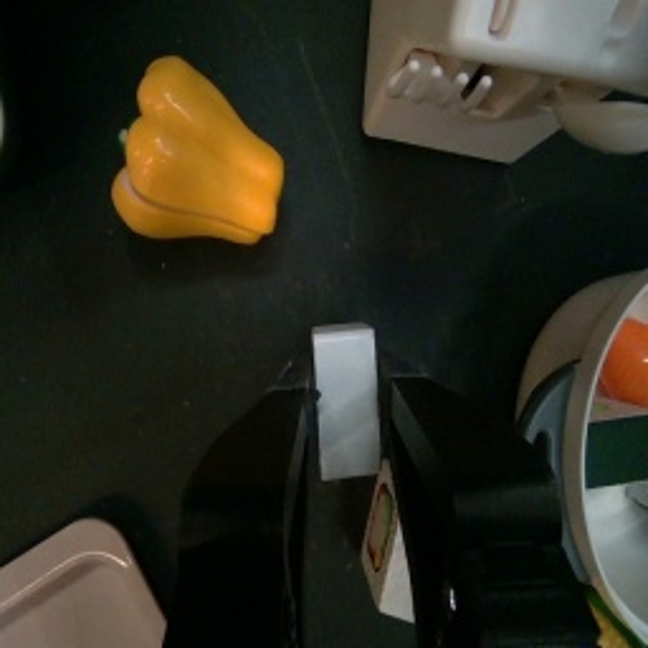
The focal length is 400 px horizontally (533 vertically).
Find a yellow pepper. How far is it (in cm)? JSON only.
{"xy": [193, 168], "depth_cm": 13.8}
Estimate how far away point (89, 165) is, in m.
0.171
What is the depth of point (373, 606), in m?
0.177
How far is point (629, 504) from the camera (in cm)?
18.5
